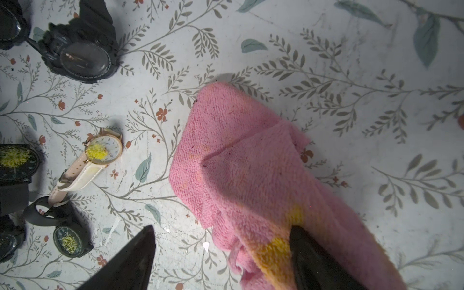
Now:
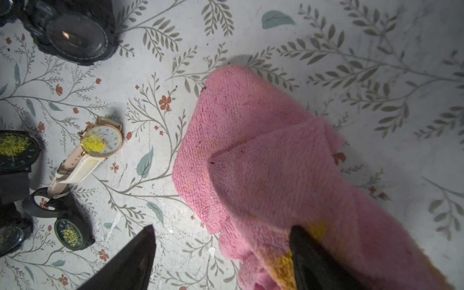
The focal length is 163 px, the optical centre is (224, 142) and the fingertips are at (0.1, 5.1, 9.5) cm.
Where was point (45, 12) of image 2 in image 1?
[61, 42]
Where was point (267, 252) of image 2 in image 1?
[251, 237]
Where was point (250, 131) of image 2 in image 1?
[235, 135]
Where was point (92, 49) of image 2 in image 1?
[96, 70]
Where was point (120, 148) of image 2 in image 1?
[120, 156]
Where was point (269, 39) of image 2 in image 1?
[248, 61]
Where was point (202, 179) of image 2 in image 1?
[196, 180]
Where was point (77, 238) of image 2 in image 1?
[76, 245]
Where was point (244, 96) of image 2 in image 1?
[229, 107]
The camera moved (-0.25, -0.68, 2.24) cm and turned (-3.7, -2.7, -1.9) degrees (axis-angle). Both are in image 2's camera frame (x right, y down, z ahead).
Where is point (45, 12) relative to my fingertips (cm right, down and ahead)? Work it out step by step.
Match in image 1: (61, 42)
Lens distortion: small
Without the rotation = (61, 42) rotated by (3.7, 2.7, 1.9) degrees = (73, 27)
Parallax in x = 73 - 45 = 28 px
Pixels from centre = 73 - 224 = -151 px
Depth = (focal length · move right - pixels from centre · move ahead) / parallax = (163 · (-0.25) - (-151) · 2.24) / 28 = (-40.75 - (-338.24)) / 28 = 297.49 / 28 = 10.6 cm
Right of the camera ≈ -11.7 cm
Down from the camera ≈ -7.9 cm
From the fingertips = (right, down, depth) - fingertips = (-11.7, -7.9, 10.6) - (0.1, 5.1, 9.5) = (-11.8, -13.0, 1.1) cm
Between the fingers? no
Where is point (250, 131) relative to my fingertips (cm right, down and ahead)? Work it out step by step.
Match in image 1: (235, 135)
Lens distortion: small
Without the rotation = (235, 135) rotated by (3.7, 2.7, 1.9) degrees = (243, 125)
Parallax in x = 243 - 250 = -7 px, too small to triangulate
Estimated depth ≈ 12.1 cm
Right of the camera = (x - centre x) · depth / focal length = (250 - 224) · 12.1 / 163 = 1.9 cm
Down from the camera = (y - centre y) · depth / focal length = (131 - 142) · 12.1 / 163 = -0.8 cm
From the fingertips = (right, down, depth) - fingertips = (1.9, -0.8, 12.1) - (0.1, 5.1, 9.5) = (1.8, -5.9, 2.6) cm
Between the fingers? no
